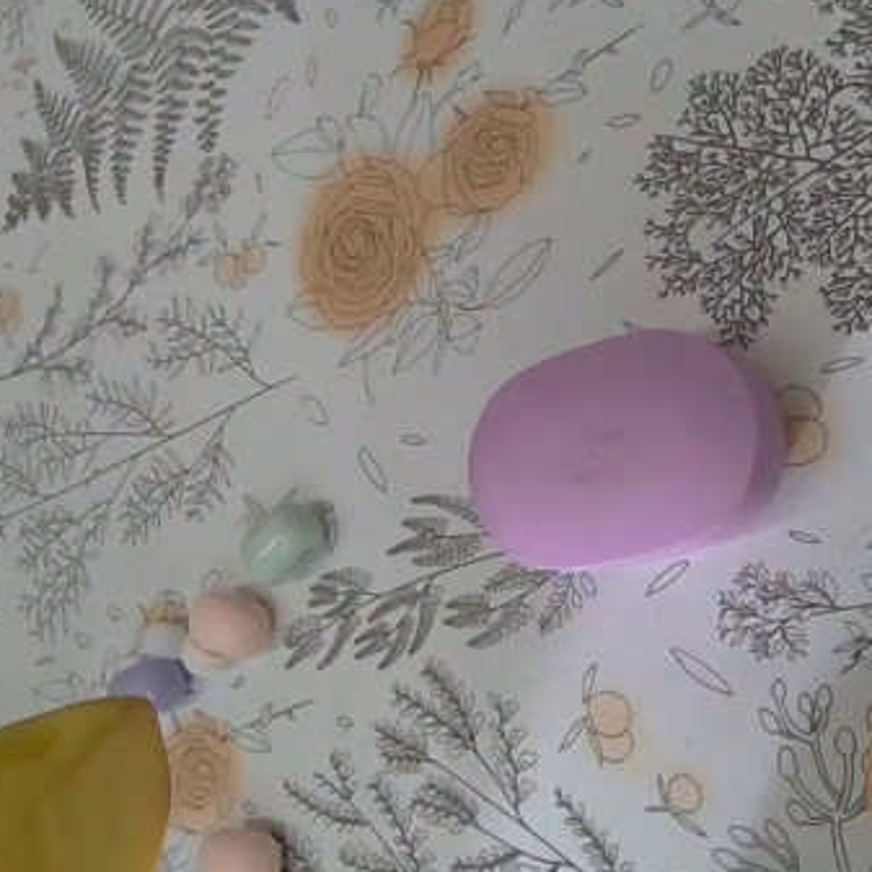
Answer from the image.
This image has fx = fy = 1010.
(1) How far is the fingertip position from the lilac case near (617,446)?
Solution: 92 mm
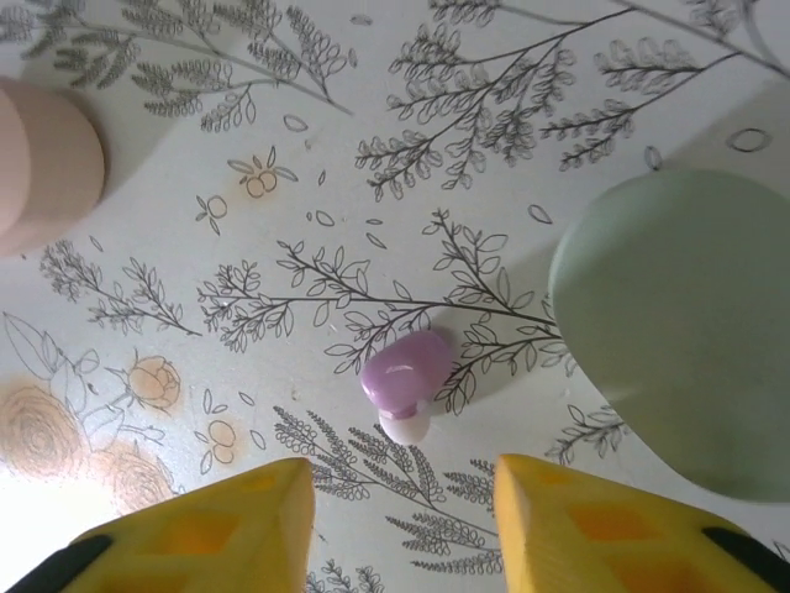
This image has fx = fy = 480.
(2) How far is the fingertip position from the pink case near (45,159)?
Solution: 111 mm
